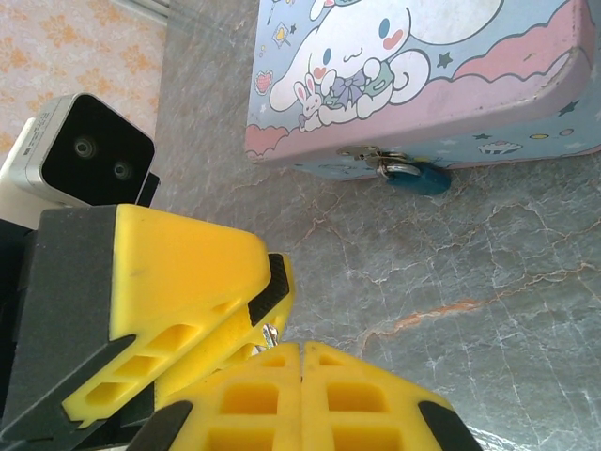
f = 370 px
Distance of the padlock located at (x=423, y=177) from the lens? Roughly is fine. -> about 186 mm
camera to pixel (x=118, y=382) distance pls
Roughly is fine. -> about 94 mm
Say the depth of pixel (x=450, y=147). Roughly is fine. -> about 159 mm
